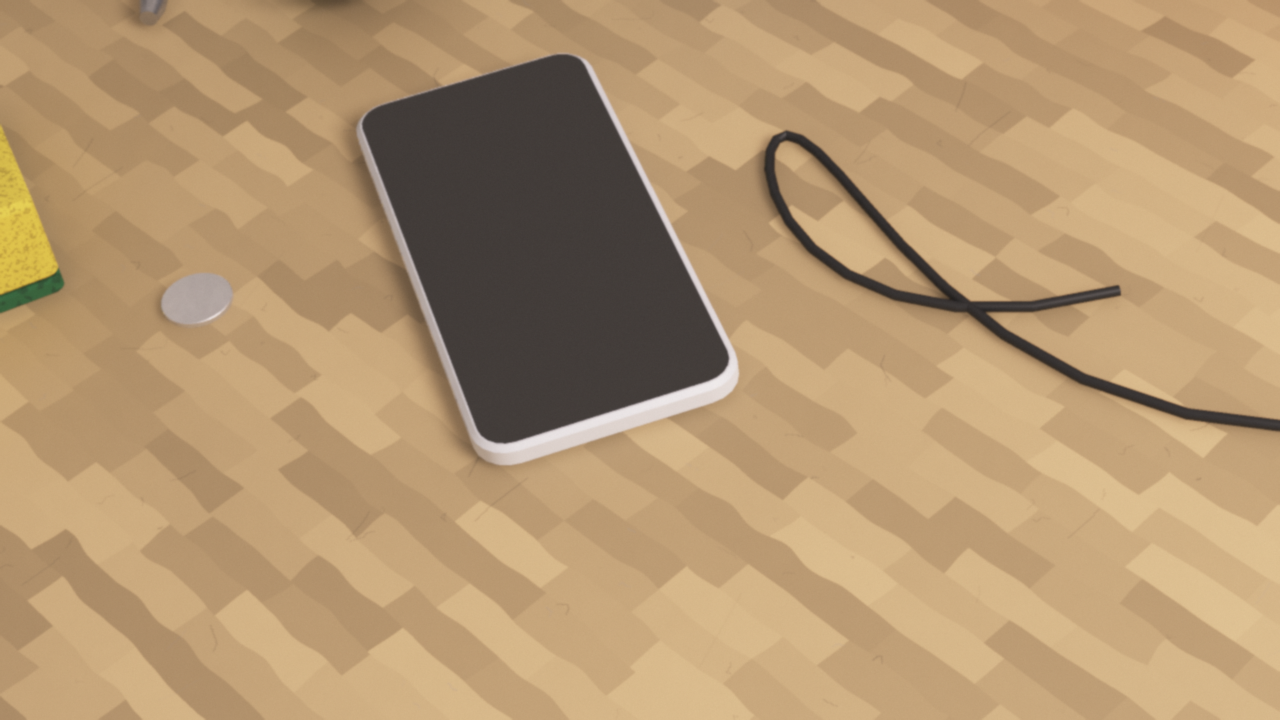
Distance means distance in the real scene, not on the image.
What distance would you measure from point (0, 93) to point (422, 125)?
0.500 feet

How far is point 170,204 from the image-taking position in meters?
0.77

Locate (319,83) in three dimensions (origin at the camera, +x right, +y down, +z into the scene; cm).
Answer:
(-10.4, -8.9, 80.3)

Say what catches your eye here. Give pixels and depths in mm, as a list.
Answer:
- coin (197,300): 735 mm

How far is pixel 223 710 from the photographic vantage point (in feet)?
2.07

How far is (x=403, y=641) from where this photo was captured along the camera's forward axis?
639 mm

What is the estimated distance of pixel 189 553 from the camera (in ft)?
2.19

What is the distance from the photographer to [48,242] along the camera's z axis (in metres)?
0.74

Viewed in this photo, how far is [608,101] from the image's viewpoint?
770 millimetres

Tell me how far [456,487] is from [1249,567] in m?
0.21

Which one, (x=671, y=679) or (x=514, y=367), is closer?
(x=671, y=679)

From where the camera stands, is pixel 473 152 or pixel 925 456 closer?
pixel 925 456

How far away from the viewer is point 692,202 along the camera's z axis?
0.74 m

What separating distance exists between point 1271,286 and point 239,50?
34.4 cm

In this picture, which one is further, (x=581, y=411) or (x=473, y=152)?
(x=473, y=152)

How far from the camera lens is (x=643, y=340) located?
0.69 meters

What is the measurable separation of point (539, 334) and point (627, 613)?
0.324 feet

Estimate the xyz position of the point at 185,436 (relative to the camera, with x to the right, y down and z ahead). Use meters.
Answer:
(-0.128, 0.022, 0.699)
